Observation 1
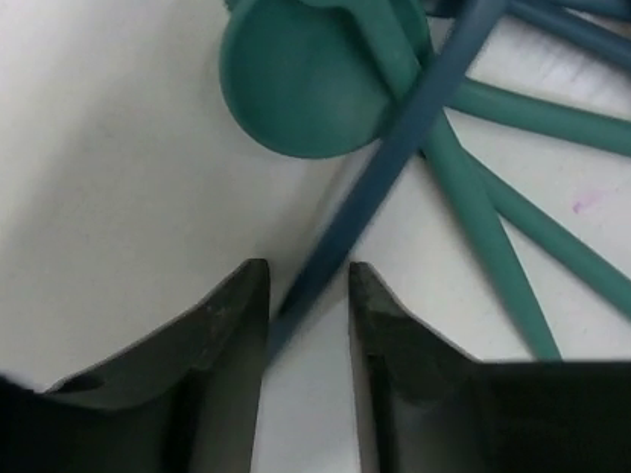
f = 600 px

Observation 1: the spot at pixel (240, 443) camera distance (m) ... 0.111
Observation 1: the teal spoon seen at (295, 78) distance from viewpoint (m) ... 0.123
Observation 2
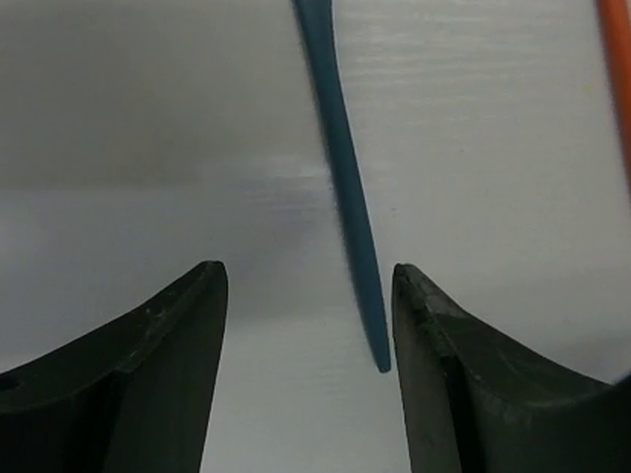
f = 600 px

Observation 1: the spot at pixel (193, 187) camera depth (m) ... 0.142
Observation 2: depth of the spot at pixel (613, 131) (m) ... 0.180
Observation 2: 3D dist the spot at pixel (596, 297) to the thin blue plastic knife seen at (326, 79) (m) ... 0.133
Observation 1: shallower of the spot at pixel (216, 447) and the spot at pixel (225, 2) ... spot at pixel (216, 447)
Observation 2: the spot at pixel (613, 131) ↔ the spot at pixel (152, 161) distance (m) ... 0.140
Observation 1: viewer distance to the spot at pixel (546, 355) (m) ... 0.166
